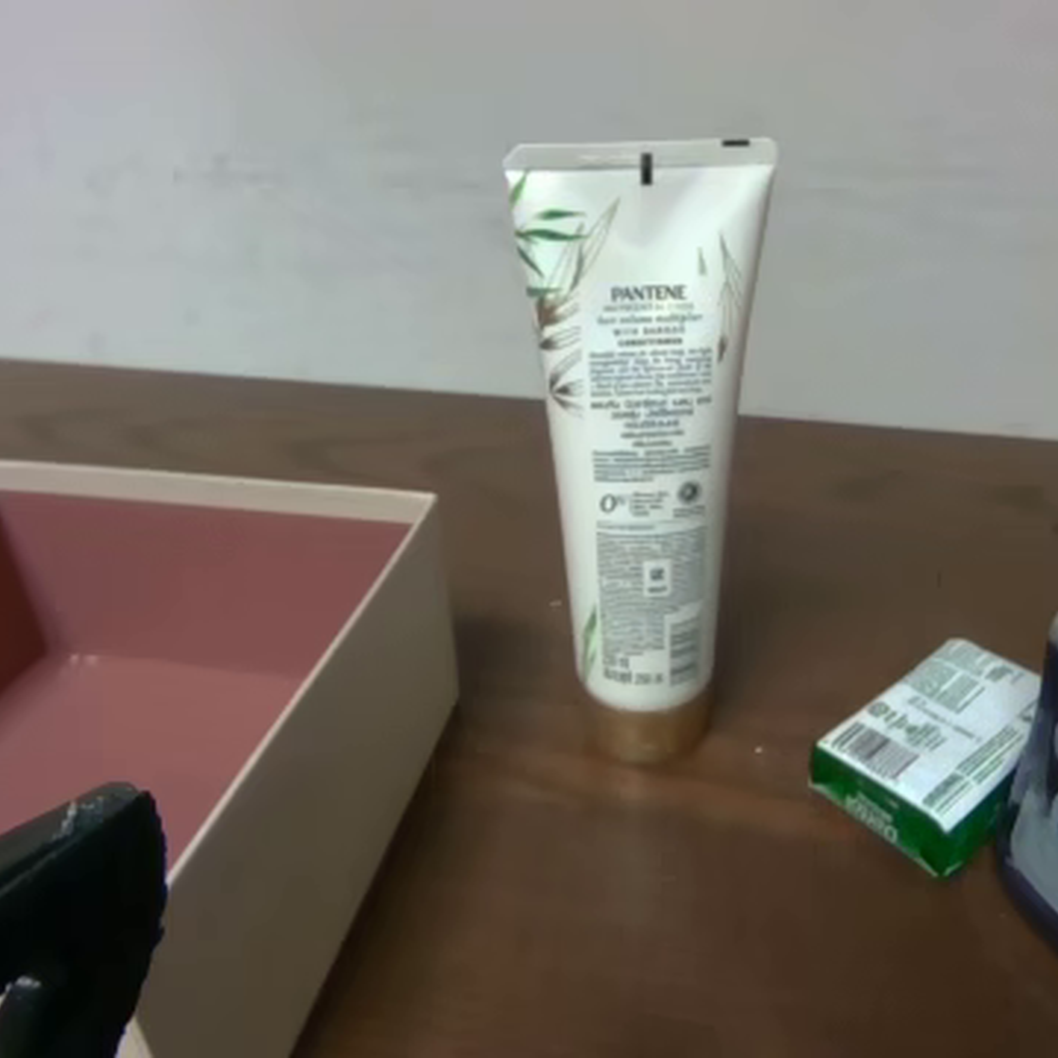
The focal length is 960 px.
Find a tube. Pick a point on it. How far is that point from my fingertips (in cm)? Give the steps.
Where the fingertips would meet: at (609, 874), depth ≈ 9.5 cm
Tube: at (636, 210), depth ≈ 26.7 cm
Forward = object depth - fingertip depth = 26.7 - 9.5 = 17.2 cm
Right of the fingertips ≈ 0.7 cm
Down from the fingertips ≈ -12.3 cm
Distance = sqrt(forward^2 + right^2 + down^2) = sqrt(17.2^2 + 0.7^2 + (-12.3)^2) = 21.2 cm
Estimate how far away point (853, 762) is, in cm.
31.0
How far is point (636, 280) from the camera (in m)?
0.274
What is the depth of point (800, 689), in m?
0.383
